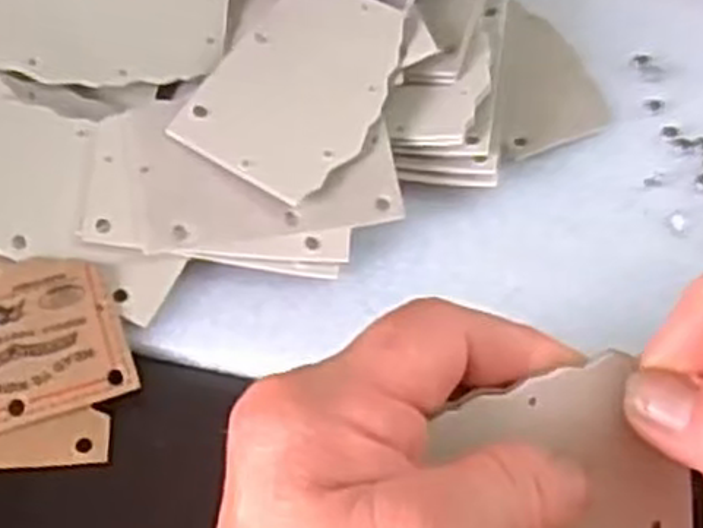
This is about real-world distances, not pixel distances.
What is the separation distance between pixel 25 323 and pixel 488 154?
16.3 cm

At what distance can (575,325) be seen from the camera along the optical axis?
1.106ft

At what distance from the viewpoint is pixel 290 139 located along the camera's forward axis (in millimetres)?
348

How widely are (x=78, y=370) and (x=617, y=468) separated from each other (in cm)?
16.0

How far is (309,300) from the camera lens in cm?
33.6

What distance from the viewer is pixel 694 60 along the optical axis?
418 mm

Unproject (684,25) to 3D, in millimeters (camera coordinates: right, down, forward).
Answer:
(134, -95, 432)

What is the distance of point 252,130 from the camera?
1.142ft

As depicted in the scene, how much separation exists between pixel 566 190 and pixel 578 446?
134mm

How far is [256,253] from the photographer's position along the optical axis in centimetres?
33.7

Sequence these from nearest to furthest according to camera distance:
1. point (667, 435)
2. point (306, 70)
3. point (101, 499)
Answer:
point (667, 435)
point (101, 499)
point (306, 70)

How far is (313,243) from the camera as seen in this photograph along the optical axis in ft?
1.116

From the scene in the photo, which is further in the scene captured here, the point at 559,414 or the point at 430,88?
the point at 430,88

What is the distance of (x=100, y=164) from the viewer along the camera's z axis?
341 mm

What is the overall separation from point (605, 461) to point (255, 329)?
0.117m

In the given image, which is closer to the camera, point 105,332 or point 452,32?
point 105,332

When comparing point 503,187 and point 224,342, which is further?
point 503,187

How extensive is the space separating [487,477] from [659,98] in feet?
0.715

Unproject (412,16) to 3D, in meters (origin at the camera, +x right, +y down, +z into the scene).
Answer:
(0.021, -0.086, 0.374)

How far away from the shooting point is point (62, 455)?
1.014 feet

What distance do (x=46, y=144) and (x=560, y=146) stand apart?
0.590 feet

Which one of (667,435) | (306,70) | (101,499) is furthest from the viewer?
(306,70)

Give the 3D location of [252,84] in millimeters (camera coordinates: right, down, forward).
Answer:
(-33, -60, 355)
